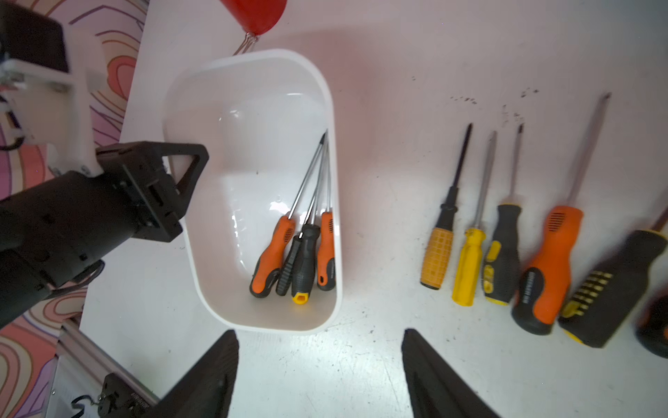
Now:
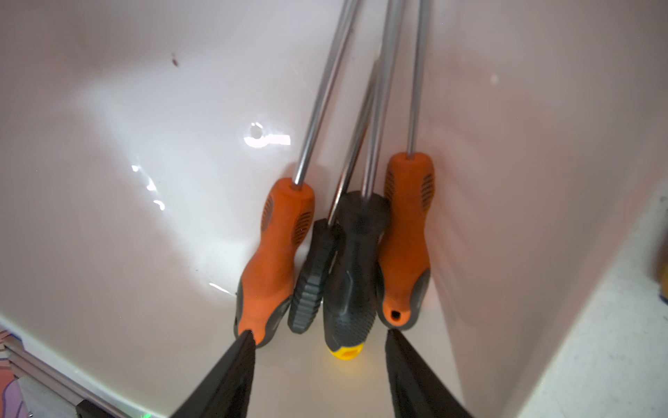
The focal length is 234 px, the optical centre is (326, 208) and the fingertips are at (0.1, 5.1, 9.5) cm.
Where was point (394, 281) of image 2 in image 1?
[321, 261]
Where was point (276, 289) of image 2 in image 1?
[274, 261]
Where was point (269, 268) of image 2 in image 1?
[273, 251]
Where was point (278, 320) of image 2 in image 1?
[272, 282]
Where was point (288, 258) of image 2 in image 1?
[281, 248]
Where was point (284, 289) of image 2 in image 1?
[277, 262]
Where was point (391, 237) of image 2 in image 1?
[321, 243]
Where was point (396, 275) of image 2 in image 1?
[322, 258]
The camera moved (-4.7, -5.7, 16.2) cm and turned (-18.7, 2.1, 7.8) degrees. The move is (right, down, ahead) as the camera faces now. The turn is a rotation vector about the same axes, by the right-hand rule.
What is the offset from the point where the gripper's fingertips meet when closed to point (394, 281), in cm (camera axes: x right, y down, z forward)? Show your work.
Same point in image 1: (321, 261)
Lens distortion: small
Corrected for the turn = (321, 261) rotated by (18.7, -2.1, -7.8) degrees = (314, 185)
Parallax in y = 185 - 281 = -96 px
Pixels from centre = 185 - 208 = -23 px
Depth = (focal length * move down - pixels from centre * move ahead) / parallax = (234 * (-5.7) - (-23) * 16.2) / (-96) = (-1333.8 - (-372.6)) / (-96) = -961.2 / (-96) = 10.0 cm
Right of the camera ≈ 2.9 cm
Down from the camera ≈ 2.9 cm
From the fingertips = (right, down, depth) - fingertips = (2.9, 2.9, 10.0) - (0.1, 5.1, 9.5) = (2.8, -2.2, 0.5) cm
Would the fingertips close on that exact spot? maybe
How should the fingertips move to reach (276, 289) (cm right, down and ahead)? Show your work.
Same point in image 1: (274, 261)
Lens distortion: small
Corrected for the turn = (274, 261) rotated by (18.7, -2.1, -7.8) degrees = (269, 191)
Parallax in y = 191 - 289 = -98 px
Pixels from centre = 191 - 208 = -17 px
Depth = (focal length * move down - pixels from centre * move ahead) / parallax = (234 * (-5.7) - (-17) * 16.2) / (-98) = (-1333.8 - (-275.4)) / (-98) = -1058.4 / (-98) = 10.8 cm
Right of the camera ≈ -2.3 cm
Down from the camera ≈ 3.5 cm
From the fingertips = (right, down, depth) - fingertips = (-2.3, 3.5, 10.8) - (0.1, 5.1, 9.5) = (-2.4, -1.6, 1.3) cm
Would the fingertips close on that exact spot? no
